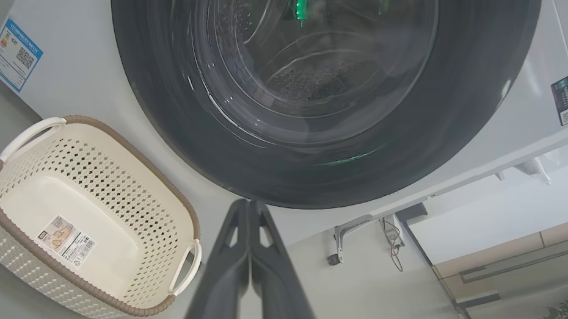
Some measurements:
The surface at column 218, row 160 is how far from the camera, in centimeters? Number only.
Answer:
45.4
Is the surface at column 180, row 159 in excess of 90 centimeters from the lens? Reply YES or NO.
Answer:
NO
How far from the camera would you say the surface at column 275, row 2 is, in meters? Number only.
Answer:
0.403
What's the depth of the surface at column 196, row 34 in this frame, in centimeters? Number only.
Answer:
40.1
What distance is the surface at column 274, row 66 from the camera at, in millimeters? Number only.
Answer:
437
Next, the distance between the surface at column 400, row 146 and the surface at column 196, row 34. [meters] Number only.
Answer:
0.309
